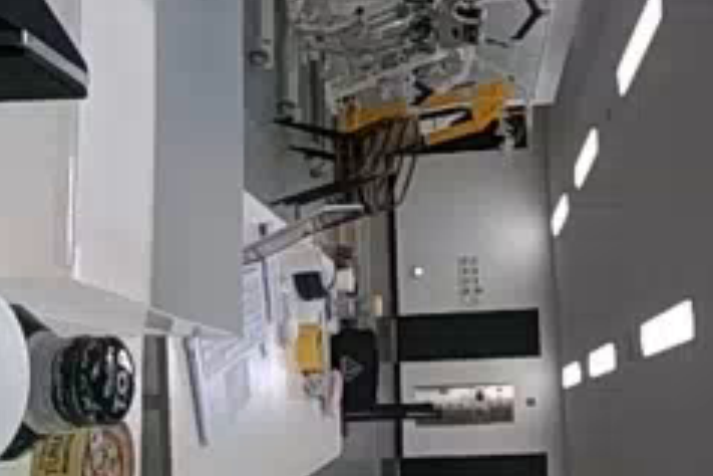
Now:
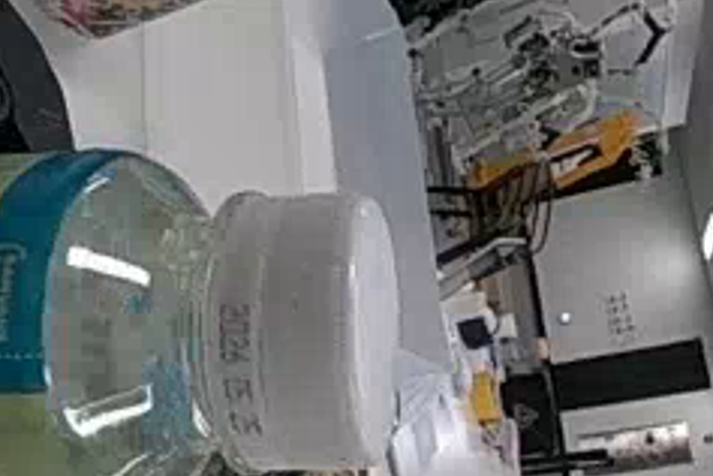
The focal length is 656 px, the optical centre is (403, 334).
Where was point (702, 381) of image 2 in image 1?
[533, 348]
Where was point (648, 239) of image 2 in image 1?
[504, 208]
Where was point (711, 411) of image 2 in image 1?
[537, 377]
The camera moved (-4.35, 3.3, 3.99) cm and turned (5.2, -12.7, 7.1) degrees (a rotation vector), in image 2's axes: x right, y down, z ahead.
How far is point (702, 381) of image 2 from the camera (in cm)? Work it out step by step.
Match in image 1: (533, 348)
Lens distortion: small
With the camera's turn undone = (533, 348) rotated by (-5.2, 12.7, -7.1) degrees = (699, 384)
Parallax in x = 699 − 702 = -3 px, too small to triangulate
Estimated depth ≈ 691.4 cm
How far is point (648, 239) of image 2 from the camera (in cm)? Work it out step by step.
Match in image 1: (504, 208)
Lens distortion: small
With the camera's turn undone = (504, 208) rotated by (-5.2, 12.7, -7.1) degrees = (644, 242)
Parallax in x = 644 − 648 = -4 px, too small to triangulate
Estimated depth ≈ 723.2 cm
